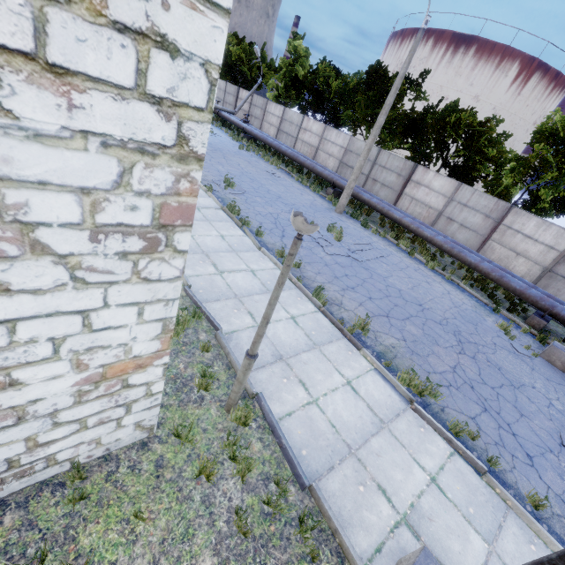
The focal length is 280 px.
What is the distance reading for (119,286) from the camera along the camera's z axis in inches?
86.4

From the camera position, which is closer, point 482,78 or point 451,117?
point 451,117

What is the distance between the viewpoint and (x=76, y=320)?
2.16 metres

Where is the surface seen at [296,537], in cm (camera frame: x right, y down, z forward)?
(17, 310, 344)

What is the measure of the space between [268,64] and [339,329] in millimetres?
40578

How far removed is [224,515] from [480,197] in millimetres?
17953

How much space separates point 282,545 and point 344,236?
11.8m

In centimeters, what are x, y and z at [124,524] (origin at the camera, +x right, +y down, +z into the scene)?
(-170, 261, 304)

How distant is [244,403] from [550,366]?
1074cm

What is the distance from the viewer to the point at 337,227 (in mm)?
13242

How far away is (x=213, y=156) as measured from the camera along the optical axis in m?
17.5

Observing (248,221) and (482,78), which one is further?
(482,78)

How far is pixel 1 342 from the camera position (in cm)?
194

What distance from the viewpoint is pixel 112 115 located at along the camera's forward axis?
154cm

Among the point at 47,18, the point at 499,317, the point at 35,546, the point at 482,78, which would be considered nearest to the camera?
the point at 47,18

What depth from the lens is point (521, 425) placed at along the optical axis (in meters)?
6.53

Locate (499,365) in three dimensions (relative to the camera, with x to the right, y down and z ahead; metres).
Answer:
(6.43, 2.47, 8.38)

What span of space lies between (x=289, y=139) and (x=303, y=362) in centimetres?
2480

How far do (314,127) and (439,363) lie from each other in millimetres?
21923

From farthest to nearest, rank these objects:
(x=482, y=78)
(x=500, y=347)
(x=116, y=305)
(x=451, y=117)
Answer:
(x=482, y=78) → (x=451, y=117) → (x=500, y=347) → (x=116, y=305)

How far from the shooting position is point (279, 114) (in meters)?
26.4

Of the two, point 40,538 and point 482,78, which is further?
point 482,78

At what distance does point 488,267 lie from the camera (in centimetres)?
1276
